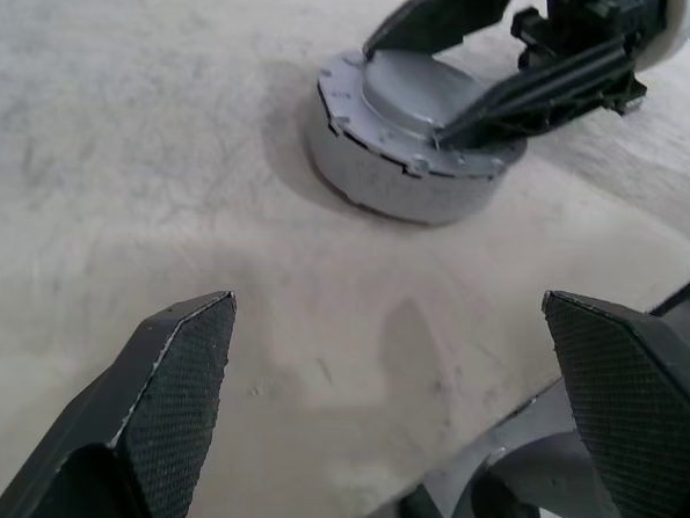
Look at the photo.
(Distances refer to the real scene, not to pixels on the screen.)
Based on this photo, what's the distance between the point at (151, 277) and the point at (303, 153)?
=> 9.1 cm
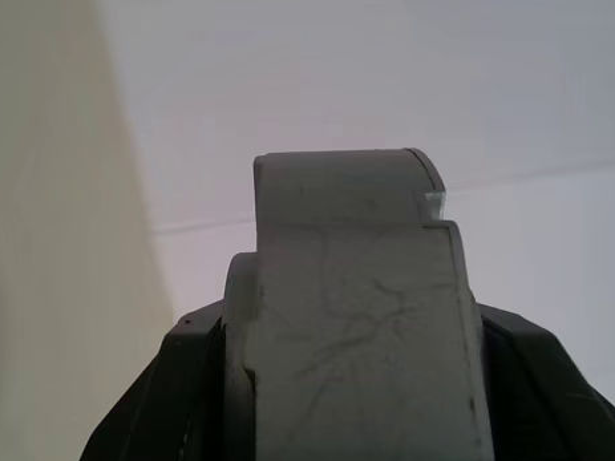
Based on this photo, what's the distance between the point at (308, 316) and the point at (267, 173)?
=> 2.9 cm
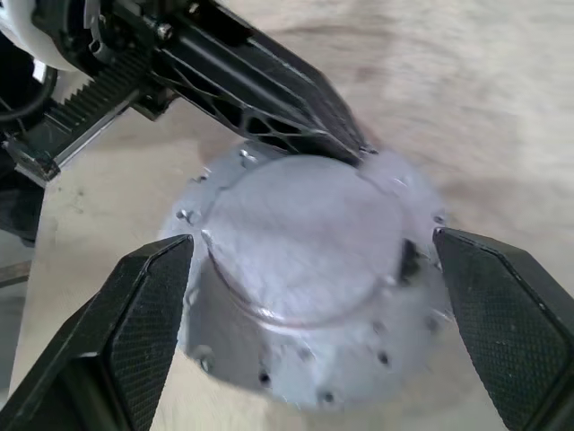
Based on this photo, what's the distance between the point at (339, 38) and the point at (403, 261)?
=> 15.3 cm
